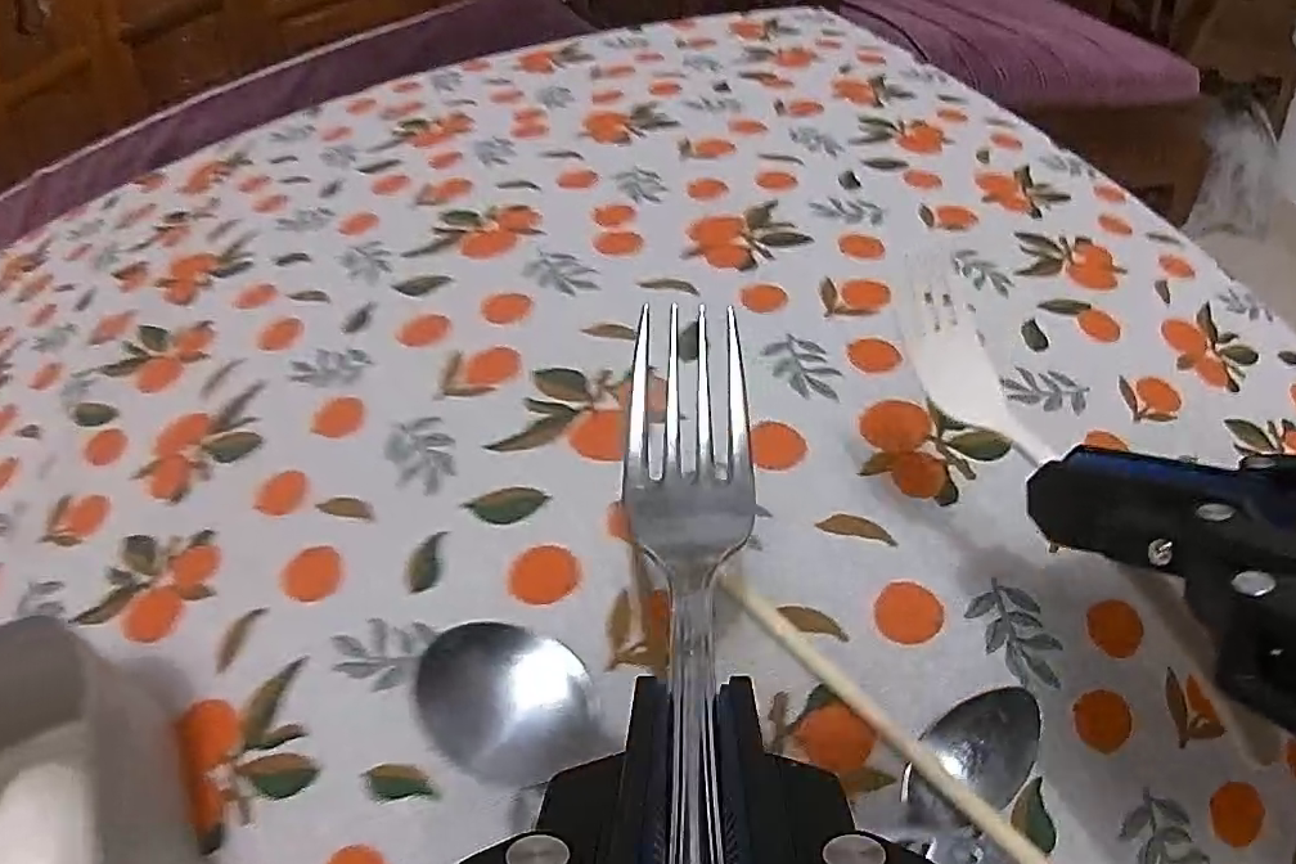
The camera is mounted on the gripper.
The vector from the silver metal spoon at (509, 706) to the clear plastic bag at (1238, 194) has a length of 172.7 cm.
